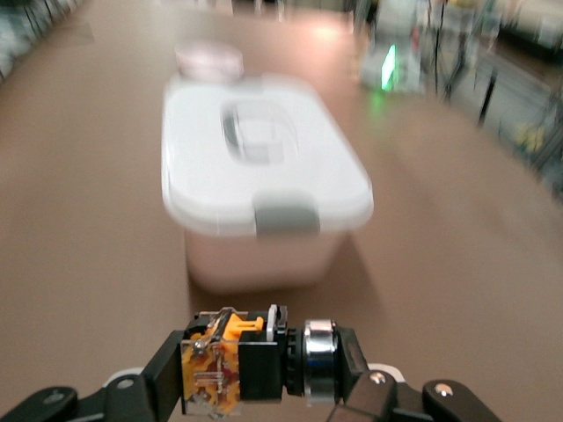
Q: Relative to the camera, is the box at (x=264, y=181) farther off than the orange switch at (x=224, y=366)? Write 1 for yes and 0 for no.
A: 1
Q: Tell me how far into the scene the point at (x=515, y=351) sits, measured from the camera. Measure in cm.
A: about 45 centimeters
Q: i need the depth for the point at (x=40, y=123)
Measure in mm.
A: about 658 millimeters
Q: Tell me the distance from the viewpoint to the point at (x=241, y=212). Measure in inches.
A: about 13 inches
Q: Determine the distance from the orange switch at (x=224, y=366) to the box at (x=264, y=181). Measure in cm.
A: about 27 centimeters
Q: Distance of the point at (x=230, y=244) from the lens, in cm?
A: about 35 centimeters
